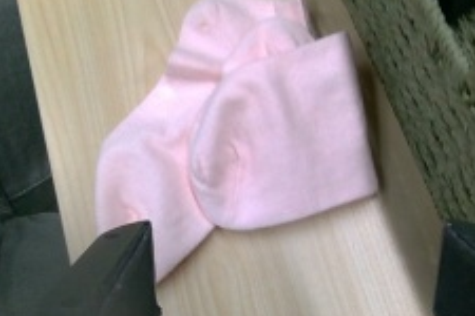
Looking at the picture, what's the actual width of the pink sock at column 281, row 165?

Roughly 8.5 cm

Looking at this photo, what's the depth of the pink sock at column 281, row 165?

Roughly 22.0 cm

